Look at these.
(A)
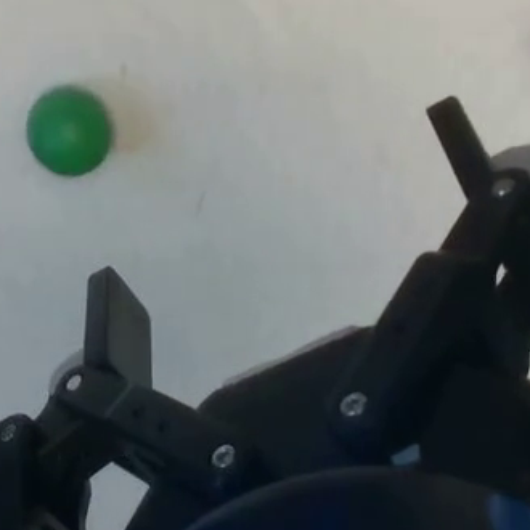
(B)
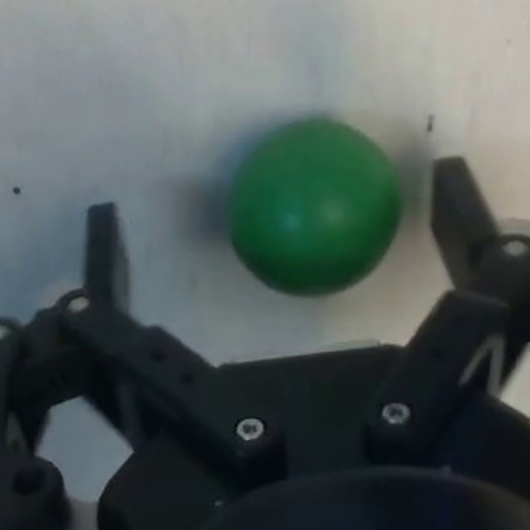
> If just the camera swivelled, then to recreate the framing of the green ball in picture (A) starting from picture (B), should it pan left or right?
right
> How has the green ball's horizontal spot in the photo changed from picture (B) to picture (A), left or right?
left
